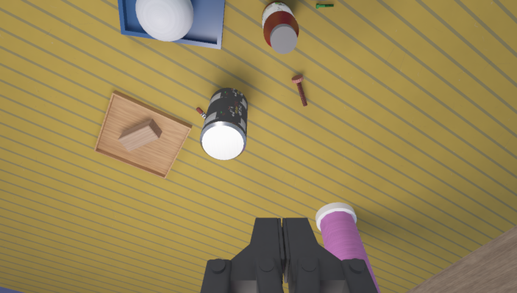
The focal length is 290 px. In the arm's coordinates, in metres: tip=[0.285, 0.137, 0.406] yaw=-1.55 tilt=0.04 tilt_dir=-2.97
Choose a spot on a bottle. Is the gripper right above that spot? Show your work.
Bottle: pixel (280, 27)
Going straight down, the gripper lands at: (261, 19)
Offset right in the image ≈ 0.017 m
Offset up in the image ≈ 0.018 m (measured parallel to the ground, though from here the point appears below the landing spot)
Image right, in the arm's axes = (cos(yaw), sin(yaw)) = (cos(-1.55), sin(-1.55)) = (0.021, -1.000)
Image up, in the arm's axes = (-sin(yaw), cos(yaw)) = (1.000, 0.021)
Move = offset right · image right + offset up · image up = 0.017 · (0.021, -1.000) + 0.018 · (1.000, 0.021) = (0.018, -0.017) m
Goal = tip + move = (0.285, 0.137) + (0.018, -0.017) = (0.303, 0.120) m
Distance to move = √(0.018² + (-0.017)²) = 0.025 m
Lined up (within 0.02 m)? 0.025 ≥ 0.02, so no
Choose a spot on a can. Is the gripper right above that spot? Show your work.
Can: pixel (225, 125)
Going straight down, the gripper lands at: (261, 19)
Offset right in the image ≈ -0.049 m
Offset up in the image ≈ -0.110 m
Image right, in the arm's axes = (cos(yaw), sin(yaw)) = (cos(-1.55), sin(-1.55)) = (0.021, -1.000)
Image up, in the arm's axes = (-sin(yaw), cos(yaw)) = (1.000, 0.021)
Move = offset right · image right + offset up · image up = -0.049 · (0.021, -1.000) + (-0.110) · (1.000, 0.021) = (-0.111, 0.047) m
Goal = tip + move = (0.285, 0.137) + (-0.111, 0.047) = (0.174, 0.184) m
Distance to move = √((-0.111)² + 0.047²) = 0.121 m
Lined up (within 0.02 m)? 0.121 ≥ 0.02, so no
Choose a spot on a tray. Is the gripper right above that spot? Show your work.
Tray: pixel (200, 30)
Going straight down, the gripper lands at: (261, 19)
Offset right in the image ≈ -0.091 m
Offset up in the image ≈ -0.016 m
Image right, in the arm's axes = (cos(yaw), sin(yaw)) = (cos(-1.55), sin(-1.55)) = (0.021, -1.000)
Image up, in the arm's axes = (-sin(yaw), cos(yaw)) = (1.000, 0.021)
Move = offset right · image right + offset up · image up = -0.091 · (0.021, -1.000) + (-0.016) · (1.000, 0.021) = (-0.018, 0.091) m
Goal = tip + move = (0.285, 0.137) + (-0.018, 0.091) = (0.267, 0.228) m
Distance to move = √((-0.018)² + 0.091²) = 0.093 m
Lined up (within 0.02 m)? 0.093 ≥ 0.02, so no
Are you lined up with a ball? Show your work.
Ball: pixel (165, 18)
Going straight down, the gripper lands at: (261, 19)
Offset right in the image ≈ -0.120 m
Offset up in the image ≈ 0.015 m
Image right, in the arm's axes = (cos(yaw), sin(yaw)) = (cos(-1.55), sin(-1.55)) = (0.021, -1.000)
Image up, in the arm's axes = (-sin(yaw), cos(yaw)) = (1.000, 0.021)
Move = offset right · image right + offset up · image up = -0.120 · (0.021, -1.000) + 0.015 · (1.000, 0.021) = (0.012, 0.120) m
Goal = tip + move = (0.285, 0.137) + (0.012, 0.120) = (0.297, 0.257) m
Distance to move = √(0.012² + 0.120²) = 0.121 m
Lined up (within 0.02 m)? 0.121 ≥ 0.02, so no
